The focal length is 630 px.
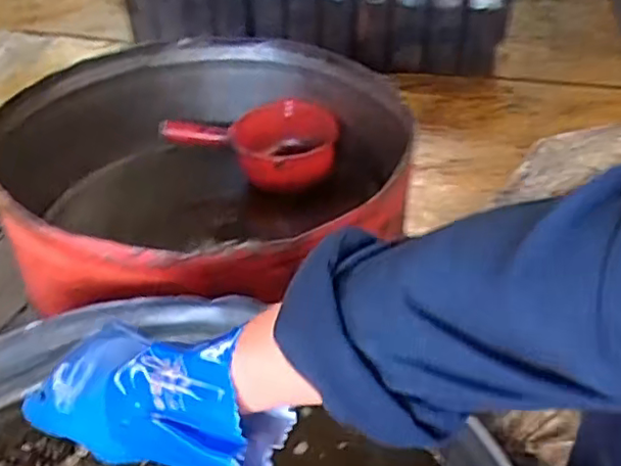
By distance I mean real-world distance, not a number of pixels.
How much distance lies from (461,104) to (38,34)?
4.015 ft

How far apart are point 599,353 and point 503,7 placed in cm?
136.6

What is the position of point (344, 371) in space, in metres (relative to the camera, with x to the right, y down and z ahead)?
(0.018, 0.073, 0.328)

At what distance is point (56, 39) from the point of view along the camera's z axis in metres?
1.849

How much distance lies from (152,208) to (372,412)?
81.0cm

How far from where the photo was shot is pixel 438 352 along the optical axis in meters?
0.312

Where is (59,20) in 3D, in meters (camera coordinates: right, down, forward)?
(-0.724, -0.612, 1.851)

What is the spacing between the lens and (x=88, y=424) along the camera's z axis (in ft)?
1.465

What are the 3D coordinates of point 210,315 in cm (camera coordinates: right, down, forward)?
(-9.8, 8.1, 62.2)

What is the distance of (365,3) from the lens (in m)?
1.598

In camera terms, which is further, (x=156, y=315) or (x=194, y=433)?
(x=156, y=315)

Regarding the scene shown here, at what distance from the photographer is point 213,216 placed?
1089 mm

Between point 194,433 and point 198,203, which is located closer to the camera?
point 194,433

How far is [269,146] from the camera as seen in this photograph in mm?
1138

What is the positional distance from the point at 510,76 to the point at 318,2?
525mm

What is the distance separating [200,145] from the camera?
1072 millimetres

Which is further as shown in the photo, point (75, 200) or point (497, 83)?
point (497, 83)

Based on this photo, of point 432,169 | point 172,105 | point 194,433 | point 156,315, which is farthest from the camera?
point 432,169

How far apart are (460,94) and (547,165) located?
0.530 metres

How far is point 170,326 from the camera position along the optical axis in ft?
2.066

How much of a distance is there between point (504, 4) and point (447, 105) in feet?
0.843

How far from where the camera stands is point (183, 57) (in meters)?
1.067

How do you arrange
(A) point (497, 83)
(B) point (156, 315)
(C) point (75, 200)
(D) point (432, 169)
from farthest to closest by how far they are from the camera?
(A) point (497, 83) → (D) point (432, 169) → (C) point (75, 200) → (B) point (156, 315)
